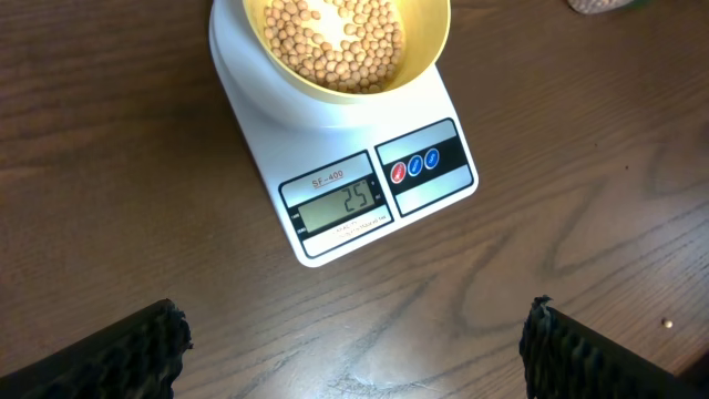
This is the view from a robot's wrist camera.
[request] Quick one: fingertip distance to the small round pale yellow bowl at <435, 44>?
[reply] approximately 177 millimetres
[request] Looking at the image, how far left or right of the fingertips is the white flat kitchen scale at <257, 132>?
[reply] 66 millimetres left
[request] What is the forward (approach-axis) distance from the jaw tips to the white flat kitchen scale at <257, 132>?
[reply] approximately 161 millimetres
